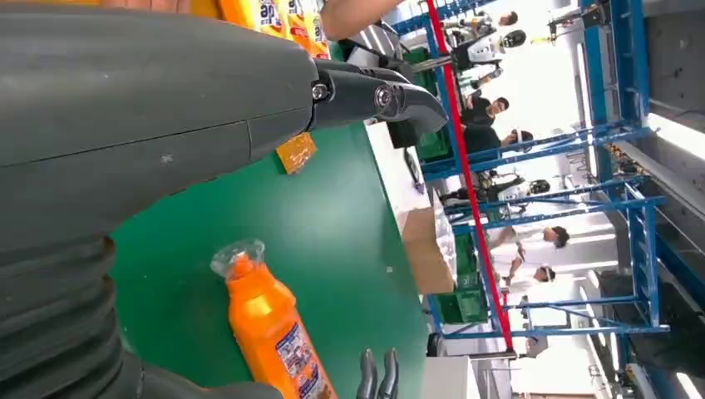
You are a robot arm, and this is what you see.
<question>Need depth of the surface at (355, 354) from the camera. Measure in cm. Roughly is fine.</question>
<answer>69 cm</answer>
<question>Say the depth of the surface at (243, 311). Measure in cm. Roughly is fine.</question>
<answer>39 cm</answer>
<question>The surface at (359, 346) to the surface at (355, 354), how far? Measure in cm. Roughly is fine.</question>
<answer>2 cm</answer>
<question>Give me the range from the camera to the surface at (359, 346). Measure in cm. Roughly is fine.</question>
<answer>71 cm</answer>
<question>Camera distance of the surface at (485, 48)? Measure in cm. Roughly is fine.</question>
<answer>337 cm</answer>
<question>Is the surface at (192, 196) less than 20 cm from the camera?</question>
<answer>no</answer>
